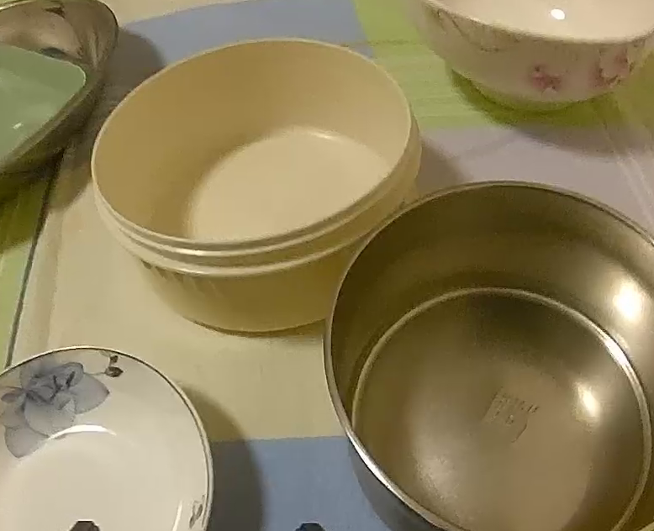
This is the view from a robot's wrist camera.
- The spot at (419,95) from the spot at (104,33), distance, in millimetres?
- 169 mm
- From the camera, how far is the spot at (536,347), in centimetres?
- 20.8 cm
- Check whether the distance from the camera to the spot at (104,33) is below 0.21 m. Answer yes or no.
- No
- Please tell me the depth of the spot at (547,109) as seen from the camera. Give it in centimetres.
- 28.3 cm
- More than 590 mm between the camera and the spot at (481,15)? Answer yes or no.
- No
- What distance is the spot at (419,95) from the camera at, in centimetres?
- 29.9 cm
